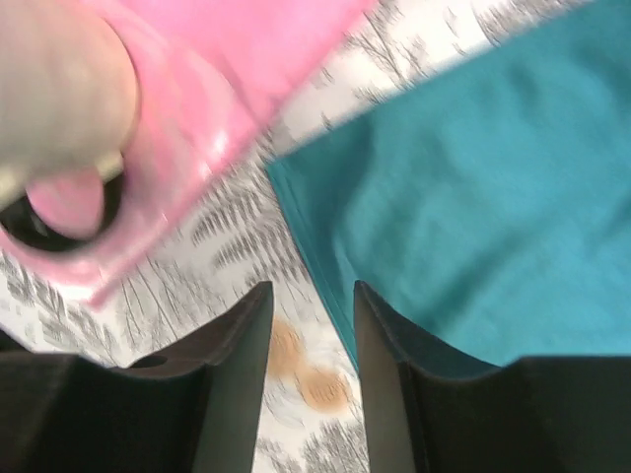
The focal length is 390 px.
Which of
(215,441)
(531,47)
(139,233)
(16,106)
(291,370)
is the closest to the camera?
(215,441)

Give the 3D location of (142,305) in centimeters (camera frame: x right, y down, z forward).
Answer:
(-10.2, 3.8, 22.6)

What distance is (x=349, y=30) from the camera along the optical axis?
0.548 feet

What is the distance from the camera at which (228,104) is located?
176 millimetres

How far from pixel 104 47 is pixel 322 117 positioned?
99 millimetres

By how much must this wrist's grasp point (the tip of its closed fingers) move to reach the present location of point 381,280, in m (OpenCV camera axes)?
(0.035, 0.001, 0.053)

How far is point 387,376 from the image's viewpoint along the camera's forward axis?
0.260ft

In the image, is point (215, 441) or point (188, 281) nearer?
point (215, 441)

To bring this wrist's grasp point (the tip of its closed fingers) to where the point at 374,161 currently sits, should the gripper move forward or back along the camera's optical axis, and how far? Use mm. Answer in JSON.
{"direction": "forward", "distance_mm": 37}

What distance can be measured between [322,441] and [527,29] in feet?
0.793

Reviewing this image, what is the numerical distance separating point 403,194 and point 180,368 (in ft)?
0.476

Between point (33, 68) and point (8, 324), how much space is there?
0.630ft

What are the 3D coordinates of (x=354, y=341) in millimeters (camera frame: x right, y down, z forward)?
(21, 56, 214)

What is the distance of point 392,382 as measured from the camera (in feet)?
0.245

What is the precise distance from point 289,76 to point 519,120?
10.5cm

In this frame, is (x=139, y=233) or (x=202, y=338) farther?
(x=139, y=233)

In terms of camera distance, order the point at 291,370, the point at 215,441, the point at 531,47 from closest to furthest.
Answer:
the point at 215,441 < the point at 531,47 < the point at 291,370

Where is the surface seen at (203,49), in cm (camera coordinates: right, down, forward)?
(-5.1, -8.6, 17.3)

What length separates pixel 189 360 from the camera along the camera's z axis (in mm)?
76

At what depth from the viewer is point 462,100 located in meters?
0.175

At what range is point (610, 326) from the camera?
19.4 centimetres

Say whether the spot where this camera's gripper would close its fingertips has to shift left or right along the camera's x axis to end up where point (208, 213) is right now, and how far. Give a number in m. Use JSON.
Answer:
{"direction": "left", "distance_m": 0.055}

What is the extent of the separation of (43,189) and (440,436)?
0.154m

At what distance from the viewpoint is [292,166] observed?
0.630 feet

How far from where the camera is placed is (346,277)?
0.205m

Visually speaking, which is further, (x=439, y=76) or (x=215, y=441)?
(x=439, y=76)

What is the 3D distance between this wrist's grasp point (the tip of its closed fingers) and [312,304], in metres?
0.065
